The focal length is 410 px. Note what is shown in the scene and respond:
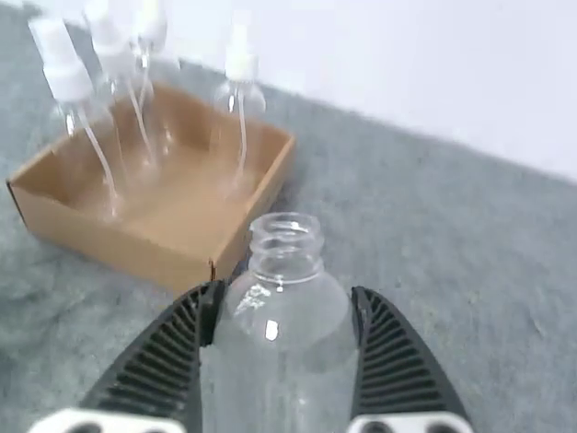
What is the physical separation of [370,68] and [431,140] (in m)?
0.110

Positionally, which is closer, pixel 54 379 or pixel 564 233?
pixel 54 379

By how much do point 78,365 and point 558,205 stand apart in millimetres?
464

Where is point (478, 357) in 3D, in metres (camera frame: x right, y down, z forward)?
(0.139, 0.103, 0.300)

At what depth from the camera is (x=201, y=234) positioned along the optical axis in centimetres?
36.5

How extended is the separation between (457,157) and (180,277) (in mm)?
336

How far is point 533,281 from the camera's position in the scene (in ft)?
1.176

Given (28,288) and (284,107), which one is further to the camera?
(284,107)

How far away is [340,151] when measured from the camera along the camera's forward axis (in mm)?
445

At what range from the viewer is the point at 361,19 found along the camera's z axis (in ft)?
1.404

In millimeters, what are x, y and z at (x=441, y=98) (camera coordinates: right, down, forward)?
(168, -130, 454)

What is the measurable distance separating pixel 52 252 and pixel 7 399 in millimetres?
113

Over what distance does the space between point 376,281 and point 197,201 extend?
180mm

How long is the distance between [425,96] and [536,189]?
158mm

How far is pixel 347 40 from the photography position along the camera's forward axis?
0.446 metres

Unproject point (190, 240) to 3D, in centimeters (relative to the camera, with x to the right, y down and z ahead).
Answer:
(-8.4, 2.1, 35.9)

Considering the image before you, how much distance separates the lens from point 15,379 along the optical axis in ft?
0.844

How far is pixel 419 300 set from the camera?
32.8cm

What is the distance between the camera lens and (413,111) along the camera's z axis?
1.562ft

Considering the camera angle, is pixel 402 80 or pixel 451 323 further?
pixel 402 80

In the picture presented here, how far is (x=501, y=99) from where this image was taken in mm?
435
